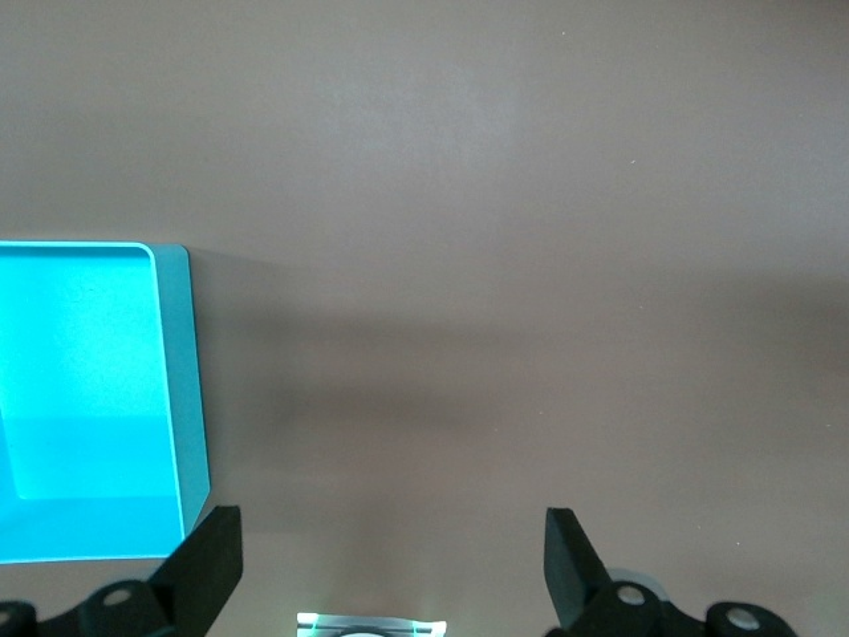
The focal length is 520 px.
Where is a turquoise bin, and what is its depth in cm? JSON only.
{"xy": [104, 470], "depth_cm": 60.8}
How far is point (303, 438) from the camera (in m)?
0.616
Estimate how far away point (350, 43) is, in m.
0.519
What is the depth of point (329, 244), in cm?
56.5
